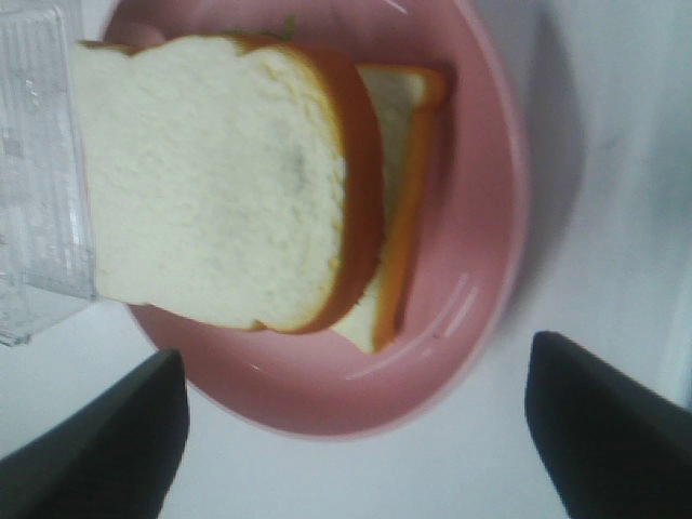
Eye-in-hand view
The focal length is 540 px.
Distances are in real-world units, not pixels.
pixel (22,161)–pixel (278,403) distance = 23.1 centimetres
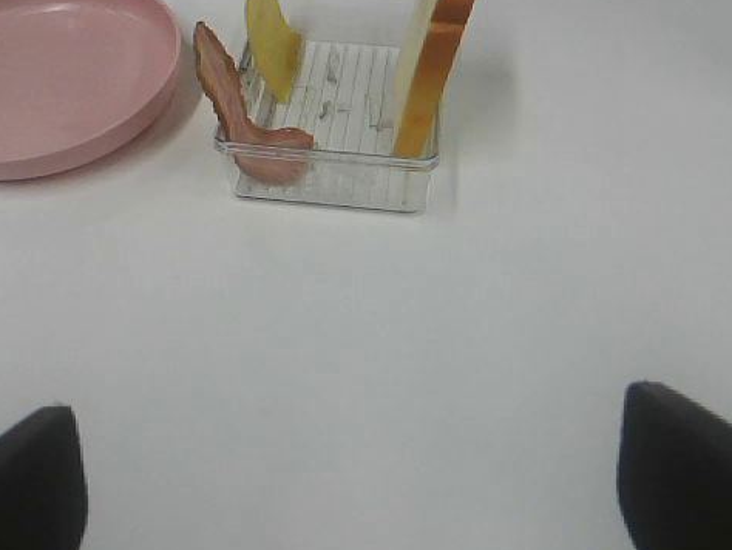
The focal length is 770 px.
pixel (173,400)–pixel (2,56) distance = 32.0 centimetres
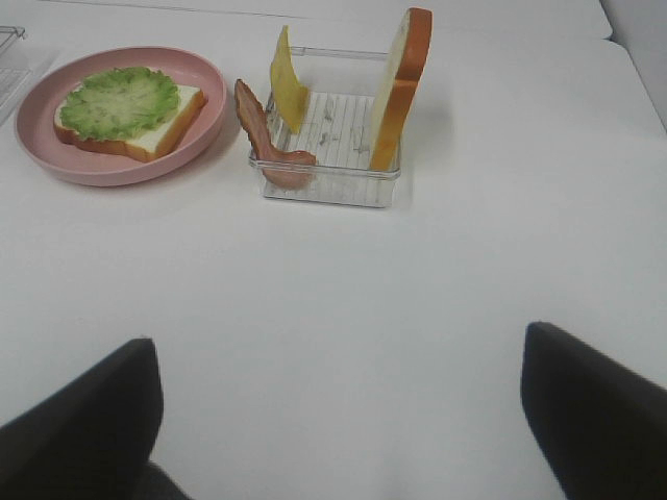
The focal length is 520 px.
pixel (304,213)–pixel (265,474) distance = 22.4 centimetres
